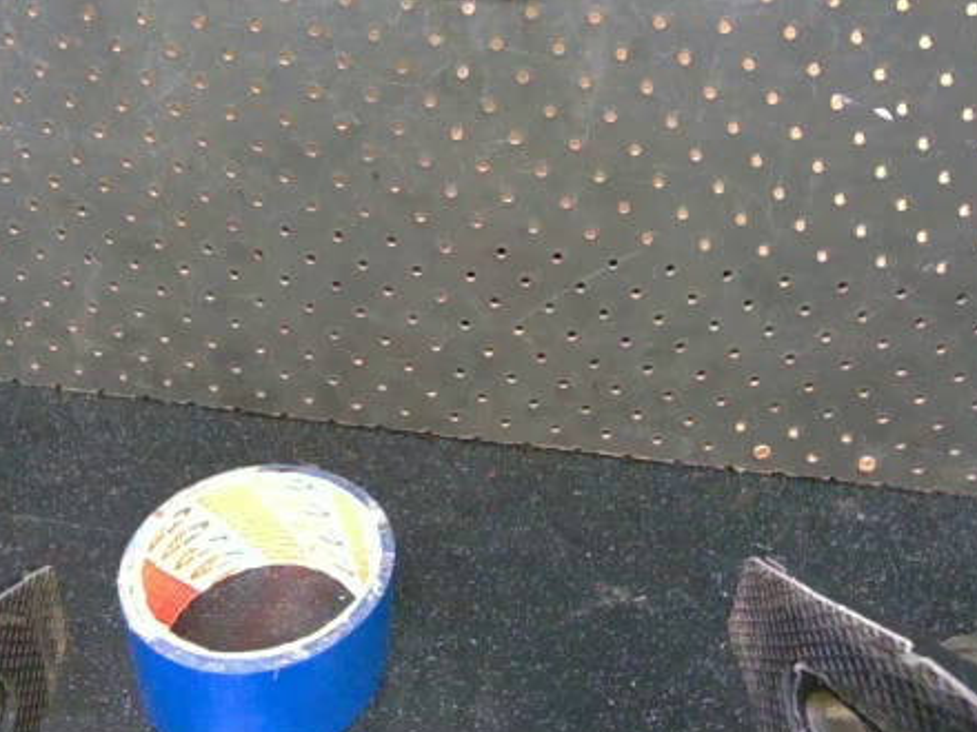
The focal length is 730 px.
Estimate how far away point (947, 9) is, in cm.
26.9
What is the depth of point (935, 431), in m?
0.344
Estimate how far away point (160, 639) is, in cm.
21.5
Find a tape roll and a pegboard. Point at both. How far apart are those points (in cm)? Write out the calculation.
Tape roll: at (258, 557), depth ≈ 29.9 cm
Pegboard: at (658, 207), depth ≈ 31.7 cm
Difference across the image ≈ 22.6 cm
Depth difference = 31.7 - 29.9 = 1.8 cm
Distance = √(difference across the image² + depth difference²) = √(22.6² + 1.8²) = 22.7 cm
